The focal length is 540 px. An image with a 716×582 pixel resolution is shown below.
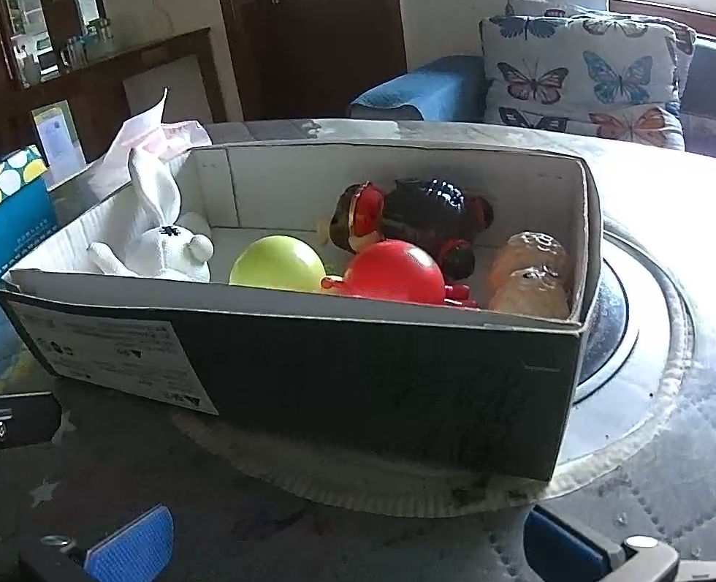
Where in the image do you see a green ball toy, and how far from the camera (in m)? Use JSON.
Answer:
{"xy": [275, 263], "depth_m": 0.260}

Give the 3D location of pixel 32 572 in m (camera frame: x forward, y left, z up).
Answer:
(0.066, 0.052, -0.042)

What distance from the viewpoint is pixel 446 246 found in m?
0.293

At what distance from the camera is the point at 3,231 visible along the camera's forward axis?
420 mm

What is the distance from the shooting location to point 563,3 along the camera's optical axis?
163.7cm

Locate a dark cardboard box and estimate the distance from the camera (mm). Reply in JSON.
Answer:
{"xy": [348, 382], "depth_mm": 189}

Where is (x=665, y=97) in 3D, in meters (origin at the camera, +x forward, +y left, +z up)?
(1.326, -0.880, 0.593)

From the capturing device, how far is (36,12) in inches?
129.41

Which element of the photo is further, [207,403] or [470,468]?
[207,403]

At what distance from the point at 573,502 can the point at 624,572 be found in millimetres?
119

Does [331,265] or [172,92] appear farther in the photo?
[172,92]

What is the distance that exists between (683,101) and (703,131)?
117 millimetres

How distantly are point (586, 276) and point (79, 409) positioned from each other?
253mm

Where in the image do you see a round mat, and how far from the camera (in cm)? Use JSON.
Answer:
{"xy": [633, 382], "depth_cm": 23.1}

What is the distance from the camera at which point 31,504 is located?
8.11 inches

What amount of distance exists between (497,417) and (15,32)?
4.708 m

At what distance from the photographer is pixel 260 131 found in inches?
26.96

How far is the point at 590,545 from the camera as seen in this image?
0.305 feet

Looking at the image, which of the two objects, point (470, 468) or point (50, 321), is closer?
point (470, 468)

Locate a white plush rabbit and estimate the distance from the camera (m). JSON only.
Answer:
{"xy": [162, 243], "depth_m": 0.289}

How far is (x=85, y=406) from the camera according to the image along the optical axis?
26.1cm

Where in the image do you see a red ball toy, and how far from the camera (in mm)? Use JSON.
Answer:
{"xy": [396, 273], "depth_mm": 246}
